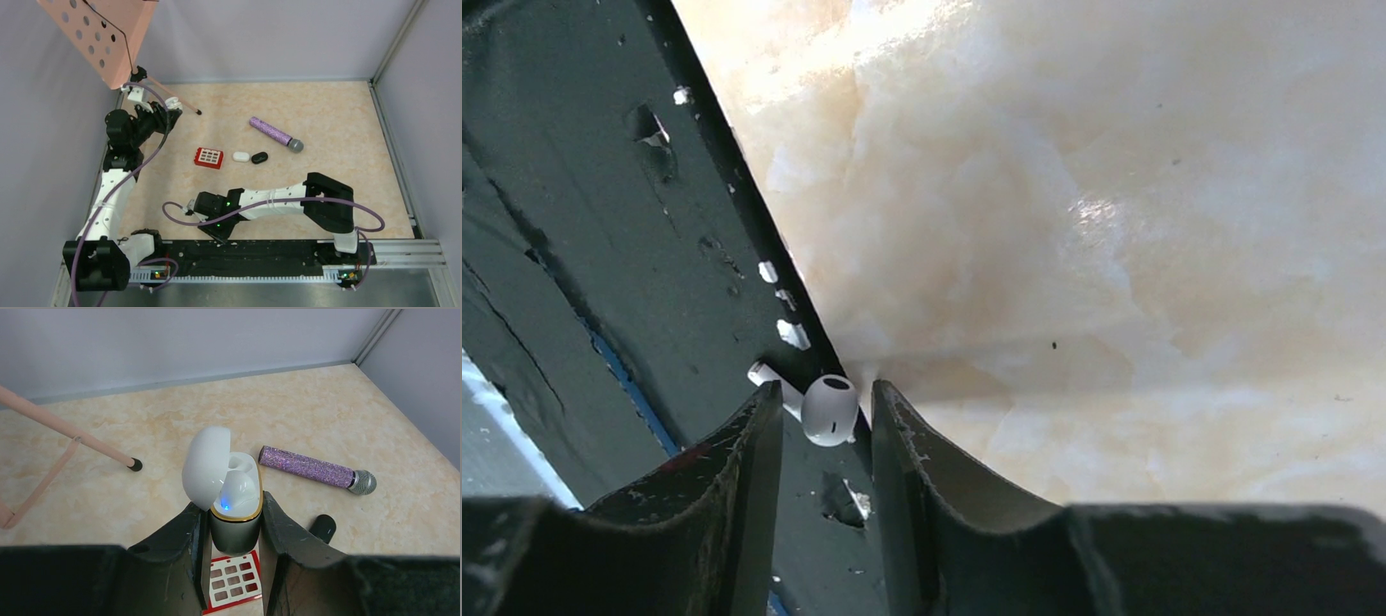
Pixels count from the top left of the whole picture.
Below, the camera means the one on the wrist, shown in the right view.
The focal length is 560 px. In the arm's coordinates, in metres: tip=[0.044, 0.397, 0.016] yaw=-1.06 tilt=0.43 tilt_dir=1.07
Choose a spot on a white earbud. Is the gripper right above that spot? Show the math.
White earbud: pixel (828, 408)
Where the gripper would land: (827, 388)
Gap right in the picture ≈ 0.001 m
Gap up in the picture ≈ -0.005 m
Picture right, in the arm's axes = (cos(yaw), sin(yaw)) = (cos(-1.06), sin(-1.06)) = (0.489, -0.872)
Picture up, in the arm's axes = (-sin(yaw), cos(yaw)) = (0.872, 0.489)
Move = gap right × picture right + gap up × picture up = 0.001 × (0.489, -0.872) + (-0.005) × (0.872, 0.489) = (-0.004, -0.003) m
Goal = tip + move = (0.044, 0.397) + (-0.004, -0.003) = (0.040, 0.394) m
Length of the move = √((-0.004)² + (-0.003)²) = 0.005 m
Lined up (within 0.02 m)? 0.005 < 0.02, so yes
